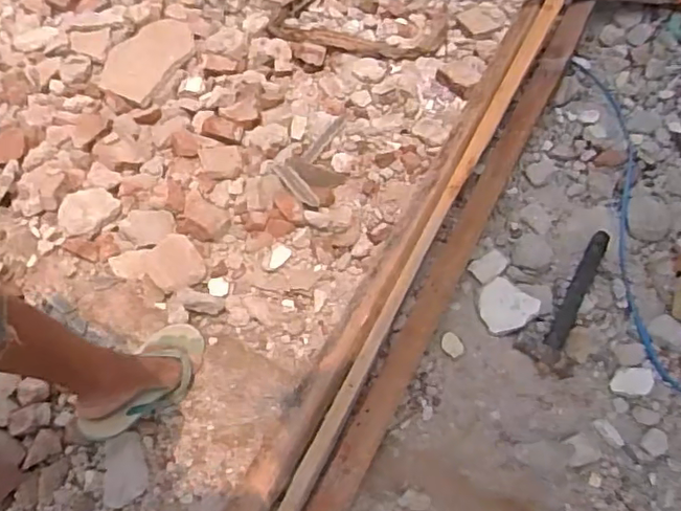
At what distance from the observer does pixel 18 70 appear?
5.169ft

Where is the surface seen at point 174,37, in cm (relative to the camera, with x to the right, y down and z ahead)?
(-43.8, -57.5, 156.1)

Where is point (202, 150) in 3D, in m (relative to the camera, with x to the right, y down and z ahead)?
(-0.311, -0.237, 1.334)

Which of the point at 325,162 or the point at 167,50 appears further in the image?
the point at 167,50

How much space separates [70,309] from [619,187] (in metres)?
1.109

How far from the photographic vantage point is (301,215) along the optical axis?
1.216m

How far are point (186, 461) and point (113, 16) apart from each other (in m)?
1.252

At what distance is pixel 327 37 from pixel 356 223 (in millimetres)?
553

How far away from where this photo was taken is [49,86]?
153.3 cm

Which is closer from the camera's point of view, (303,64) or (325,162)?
(325,162)

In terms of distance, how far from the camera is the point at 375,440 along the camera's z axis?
91.5cm

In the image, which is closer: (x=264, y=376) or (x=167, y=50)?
(x=264, y=376)

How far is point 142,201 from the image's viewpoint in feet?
4.141

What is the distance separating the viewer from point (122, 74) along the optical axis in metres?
1.527

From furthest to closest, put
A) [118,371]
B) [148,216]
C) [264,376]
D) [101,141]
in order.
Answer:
[101,141] > [148,216] > [264,376] > [118,371]

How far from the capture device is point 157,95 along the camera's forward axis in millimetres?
1474

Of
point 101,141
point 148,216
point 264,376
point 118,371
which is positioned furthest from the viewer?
point 101,141

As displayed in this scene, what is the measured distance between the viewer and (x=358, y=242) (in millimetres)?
1185

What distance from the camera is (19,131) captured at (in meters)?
1.420

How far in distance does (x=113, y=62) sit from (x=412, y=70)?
0.784 metres

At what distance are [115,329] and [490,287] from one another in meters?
0.706

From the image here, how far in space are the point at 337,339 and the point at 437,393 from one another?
0.637 feet

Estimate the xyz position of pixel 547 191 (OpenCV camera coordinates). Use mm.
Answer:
(416, -129, 1190)
